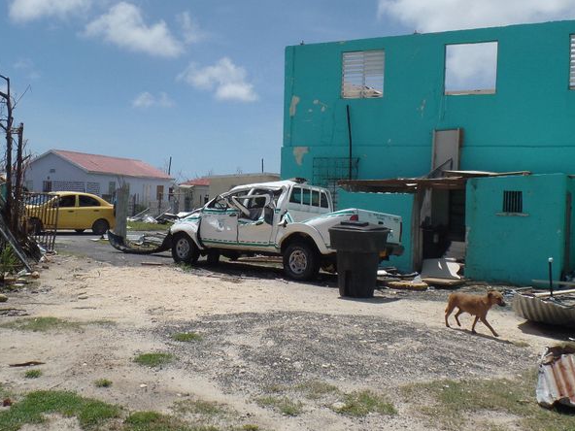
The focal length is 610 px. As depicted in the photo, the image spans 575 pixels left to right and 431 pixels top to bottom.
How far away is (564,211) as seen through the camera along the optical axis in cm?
1322

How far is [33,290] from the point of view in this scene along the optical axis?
10305 millimetres

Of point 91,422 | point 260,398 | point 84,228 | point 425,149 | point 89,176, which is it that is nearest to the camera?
point 91,422

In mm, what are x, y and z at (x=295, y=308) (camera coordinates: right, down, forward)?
(116, 1367, 9112)

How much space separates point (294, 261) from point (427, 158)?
581cm

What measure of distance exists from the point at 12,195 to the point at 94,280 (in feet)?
10.5

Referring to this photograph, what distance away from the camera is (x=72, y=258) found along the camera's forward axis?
1495 centimetres

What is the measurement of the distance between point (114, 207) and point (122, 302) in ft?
51.6

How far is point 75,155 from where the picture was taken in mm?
47538

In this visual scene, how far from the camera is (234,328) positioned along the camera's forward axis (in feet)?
23.9

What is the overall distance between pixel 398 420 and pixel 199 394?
62.0 inches

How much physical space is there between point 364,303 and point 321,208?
13.6ft

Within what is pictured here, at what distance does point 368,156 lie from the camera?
17180 millimetres

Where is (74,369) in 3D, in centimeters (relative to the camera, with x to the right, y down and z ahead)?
(-193, 139, 551)

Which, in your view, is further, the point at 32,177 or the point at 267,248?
the point at 32,177

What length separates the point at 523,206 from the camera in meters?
13.3

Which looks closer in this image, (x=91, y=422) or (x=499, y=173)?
(x=91, y=422)

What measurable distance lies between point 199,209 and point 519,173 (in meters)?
7.38

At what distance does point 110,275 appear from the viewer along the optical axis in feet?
40.4

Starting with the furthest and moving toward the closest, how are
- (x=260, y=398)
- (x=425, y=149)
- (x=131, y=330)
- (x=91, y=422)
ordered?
(x=425, y=149) → (x=131, y=330) → (x=260, y=398) → (x=91, y=422)

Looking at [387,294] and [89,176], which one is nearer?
[387,294]

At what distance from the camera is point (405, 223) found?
14.3 m

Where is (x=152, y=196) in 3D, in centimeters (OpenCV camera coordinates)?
(-1185, -169, 5299)
